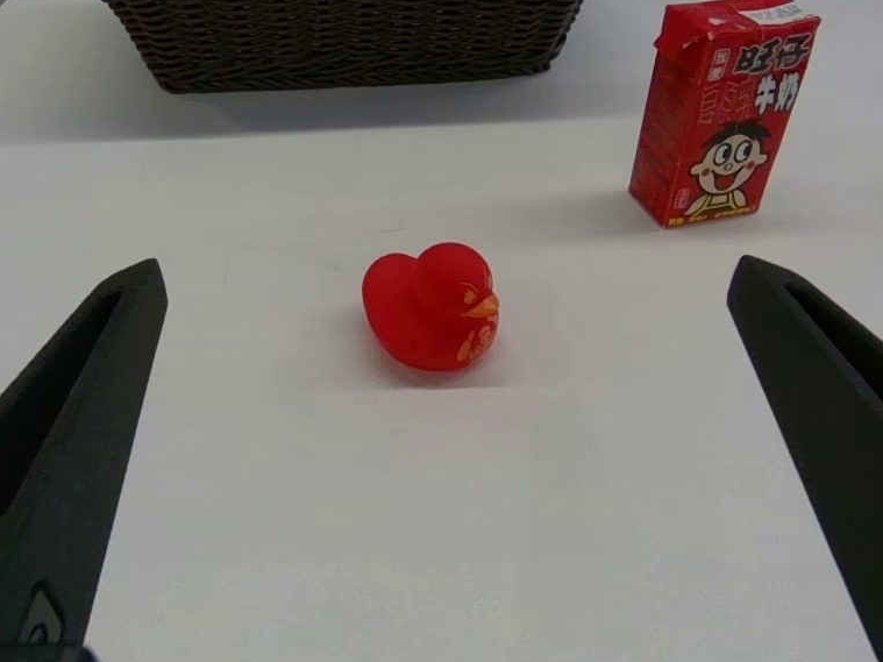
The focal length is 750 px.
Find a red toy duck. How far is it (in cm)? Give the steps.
Pixel: (432, 305)
Edge pixels: (368, 325), (497, 296)
Span in the image = sqrt((497 - 368)^2 + (325 - 296)^2) = 132 px
Real span: about 4.4 cm
Distance = focal length * real span / span in the image = 750 * 4.4 / 132 = 25.0 cm
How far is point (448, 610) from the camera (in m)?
0.20
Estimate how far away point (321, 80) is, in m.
0.42
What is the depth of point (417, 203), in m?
0.34
